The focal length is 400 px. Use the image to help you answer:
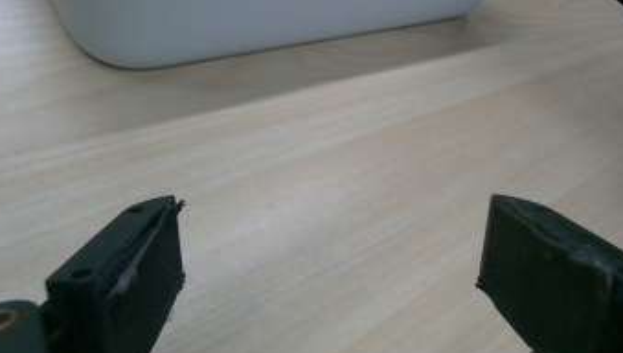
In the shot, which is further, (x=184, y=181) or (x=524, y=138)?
(x=524, y=138)

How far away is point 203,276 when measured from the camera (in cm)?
14.5

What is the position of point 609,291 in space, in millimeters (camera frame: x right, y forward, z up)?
(47, 64, -18)

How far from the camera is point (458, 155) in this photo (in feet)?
0.787

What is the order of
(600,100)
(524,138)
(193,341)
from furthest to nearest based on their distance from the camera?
(600,100) → (524,138) → (193,341)

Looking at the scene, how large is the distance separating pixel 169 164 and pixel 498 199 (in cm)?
12.8

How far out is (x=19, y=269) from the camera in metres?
0.125

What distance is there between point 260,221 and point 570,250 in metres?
0.117

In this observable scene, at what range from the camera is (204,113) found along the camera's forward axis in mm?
189

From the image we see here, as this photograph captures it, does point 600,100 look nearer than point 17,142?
No

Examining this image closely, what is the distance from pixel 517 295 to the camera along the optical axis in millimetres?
85

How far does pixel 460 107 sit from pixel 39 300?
9.87 inches

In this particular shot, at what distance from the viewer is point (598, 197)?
0.860 feet

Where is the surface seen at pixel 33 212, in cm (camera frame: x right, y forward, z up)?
(-9.9, 13.7, -1.3)

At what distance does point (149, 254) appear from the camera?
7.7 cm

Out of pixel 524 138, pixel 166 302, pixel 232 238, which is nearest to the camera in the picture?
pixel 166 302

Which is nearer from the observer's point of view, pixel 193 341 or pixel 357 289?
pixel 193 341

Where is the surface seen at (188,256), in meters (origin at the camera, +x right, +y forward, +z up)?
(-0.046, 0.147, -0.030)

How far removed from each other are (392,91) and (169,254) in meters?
0.198

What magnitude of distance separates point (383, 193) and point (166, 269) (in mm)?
134

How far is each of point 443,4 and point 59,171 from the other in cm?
25.4

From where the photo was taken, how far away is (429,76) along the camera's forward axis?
0.905 ft

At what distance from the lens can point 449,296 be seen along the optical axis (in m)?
0.179
